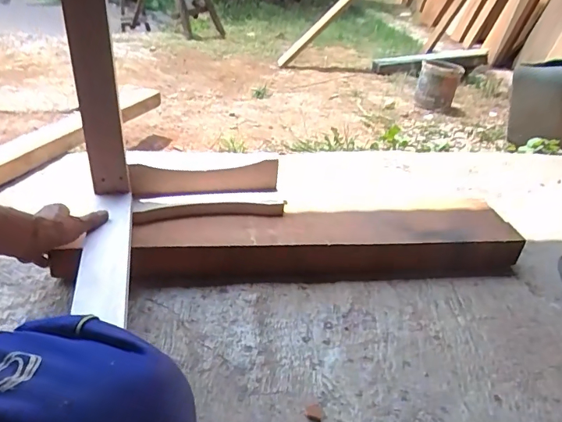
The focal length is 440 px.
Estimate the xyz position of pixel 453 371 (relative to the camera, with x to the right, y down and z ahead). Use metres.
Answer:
(0.248, 0.231, 0.635)

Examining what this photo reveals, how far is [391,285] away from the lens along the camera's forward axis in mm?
787

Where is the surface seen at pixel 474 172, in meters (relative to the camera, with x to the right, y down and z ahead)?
(0.548, -0.109, 1.247)

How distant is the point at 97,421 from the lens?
0.881 feet

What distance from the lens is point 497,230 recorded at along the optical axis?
32.96 inches

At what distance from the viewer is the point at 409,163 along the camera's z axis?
47.81 inches

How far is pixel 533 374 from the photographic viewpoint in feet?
2.10

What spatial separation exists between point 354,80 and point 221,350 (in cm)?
202.3

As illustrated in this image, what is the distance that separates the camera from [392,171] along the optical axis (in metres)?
1.23

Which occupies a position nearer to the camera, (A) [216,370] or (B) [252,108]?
(A) [216,370]

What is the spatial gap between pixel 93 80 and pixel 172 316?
0.38 metres

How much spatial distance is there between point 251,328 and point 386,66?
7.356 ft

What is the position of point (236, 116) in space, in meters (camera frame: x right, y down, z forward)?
(-0.170, -0.359, 1.671)

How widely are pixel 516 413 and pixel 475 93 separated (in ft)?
7.13

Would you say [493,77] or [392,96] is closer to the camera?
[392,96]

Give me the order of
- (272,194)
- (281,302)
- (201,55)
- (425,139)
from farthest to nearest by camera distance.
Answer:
(201,55), (425,139), (272,194), (281,302)

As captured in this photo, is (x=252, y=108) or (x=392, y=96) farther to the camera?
(x=392, y=96)

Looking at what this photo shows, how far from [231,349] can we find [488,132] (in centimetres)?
161.4

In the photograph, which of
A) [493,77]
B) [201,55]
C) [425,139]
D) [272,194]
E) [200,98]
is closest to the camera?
[272,194]

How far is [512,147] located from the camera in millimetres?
1556

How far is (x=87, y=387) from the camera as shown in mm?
281

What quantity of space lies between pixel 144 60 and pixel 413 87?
1.49m

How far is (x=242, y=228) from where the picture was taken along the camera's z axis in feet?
2.56
